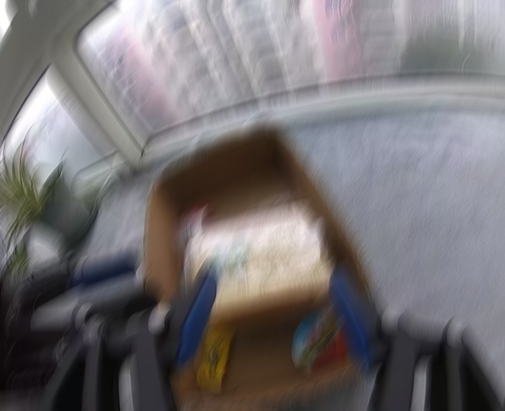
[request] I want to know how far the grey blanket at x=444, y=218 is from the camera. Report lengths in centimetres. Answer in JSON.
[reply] {"value_cm": 18.4}
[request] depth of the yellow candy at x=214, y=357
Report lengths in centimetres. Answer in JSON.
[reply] {"value_cm": 17.3}
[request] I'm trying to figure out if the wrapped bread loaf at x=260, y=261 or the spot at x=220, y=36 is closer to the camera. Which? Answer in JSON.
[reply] {"value": "wrapped bread loaf at x=260, y=261"}
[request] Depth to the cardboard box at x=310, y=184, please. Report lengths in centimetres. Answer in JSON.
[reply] {"value_cm": 21.0}
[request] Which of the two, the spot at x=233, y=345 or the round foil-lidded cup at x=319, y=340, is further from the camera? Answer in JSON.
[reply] {"value": "spot at x=233, y=345"}
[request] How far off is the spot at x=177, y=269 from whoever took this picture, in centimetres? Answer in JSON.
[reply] {"value_cm": 24.5}
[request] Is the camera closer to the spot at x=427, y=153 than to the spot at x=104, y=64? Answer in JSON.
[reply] {"value": true}
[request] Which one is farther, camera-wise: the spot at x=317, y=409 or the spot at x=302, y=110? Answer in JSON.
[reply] {"value": "spot at x=302, y=110"}
